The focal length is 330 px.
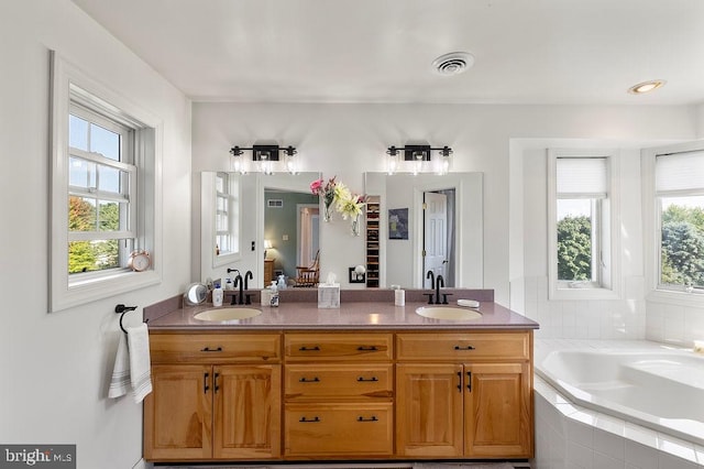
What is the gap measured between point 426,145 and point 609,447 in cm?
203

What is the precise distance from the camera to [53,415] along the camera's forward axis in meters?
1.35

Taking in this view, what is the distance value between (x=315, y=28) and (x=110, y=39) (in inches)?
41.3

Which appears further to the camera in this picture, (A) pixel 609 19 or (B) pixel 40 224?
(A) pixel 609 19

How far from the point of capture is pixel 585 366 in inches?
93.9

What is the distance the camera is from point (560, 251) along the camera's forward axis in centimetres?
282

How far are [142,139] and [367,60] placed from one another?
57.2 inches

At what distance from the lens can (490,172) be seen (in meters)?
2.52

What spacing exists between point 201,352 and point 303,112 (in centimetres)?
179

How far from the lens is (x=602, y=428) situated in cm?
154

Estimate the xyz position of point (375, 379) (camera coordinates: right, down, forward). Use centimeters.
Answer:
(14, 83, 188)

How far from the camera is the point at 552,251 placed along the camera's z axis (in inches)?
108

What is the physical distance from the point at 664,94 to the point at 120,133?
11.9 feet

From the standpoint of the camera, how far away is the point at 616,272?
2744mm

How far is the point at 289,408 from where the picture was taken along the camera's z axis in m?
1.88

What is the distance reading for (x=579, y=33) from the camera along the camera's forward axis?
1.65m

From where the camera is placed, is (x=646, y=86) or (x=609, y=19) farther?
(x=646, y=86)

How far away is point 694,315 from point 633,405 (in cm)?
95

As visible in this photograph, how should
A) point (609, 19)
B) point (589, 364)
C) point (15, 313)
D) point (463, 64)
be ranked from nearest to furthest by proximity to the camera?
point (15, 313) → point (609, 19) → point (463, 64) → point (589, 364)

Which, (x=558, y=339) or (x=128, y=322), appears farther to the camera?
(x=558, y=339)

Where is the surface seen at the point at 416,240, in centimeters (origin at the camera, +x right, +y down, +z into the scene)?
(49, 5, 251)

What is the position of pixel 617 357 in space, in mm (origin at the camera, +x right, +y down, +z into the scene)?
(1913, 883, 2357)

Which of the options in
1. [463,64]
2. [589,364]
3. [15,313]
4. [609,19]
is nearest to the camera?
[15,313]
